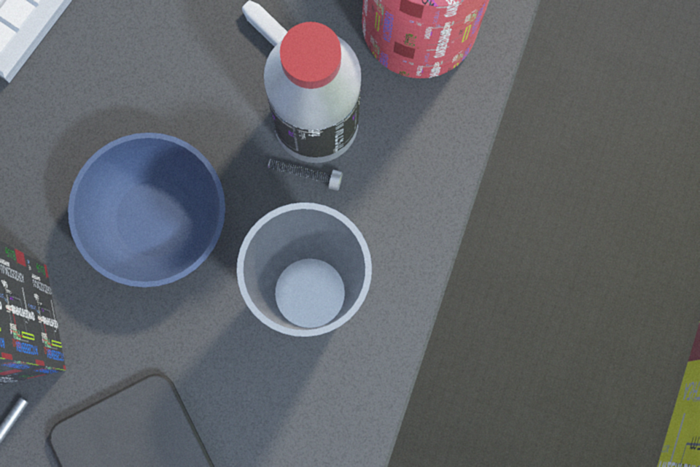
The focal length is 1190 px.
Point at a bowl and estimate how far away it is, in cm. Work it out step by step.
Position in the image: (146, 209)
Opposite edges: (91, 265), (201, 154)
Apparent span = √((201 − 91)² + (265 − 154)²) = 156 px
Physical span ≈ 8.7 cm
Distance from the camera = focal length × physical span / apparent span = 1190 × 8.7 / 156 = 66.4 cm
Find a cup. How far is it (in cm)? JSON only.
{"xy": [304, 269], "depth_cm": 69.2}
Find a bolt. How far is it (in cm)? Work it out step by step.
Position in the image: (309, 174)
Opposite edges: (268, 163), (340, 181)
Apparent span = √((340 − 268)² + (181 − 163)²) = 74 px
Physical span ≈ 4.4 cm
Distance from the camera = focal length × physical span / apparent span = 1190 × 4.4 / 74 = 70.8 cm
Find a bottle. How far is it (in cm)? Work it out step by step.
Position in the image: (313, 93)
Opposite edges: (266, 92), (359, 92)
Apparent span = 359 − 266 = 93 px
Physical span ≈ 4.8 cm
Distance from the camera = focal length × physical span / apparent span = 1190 × 4.8 / 93 = 61.4 cm
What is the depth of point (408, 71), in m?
0.699
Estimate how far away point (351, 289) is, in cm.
64.6
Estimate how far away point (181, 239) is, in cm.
69.4
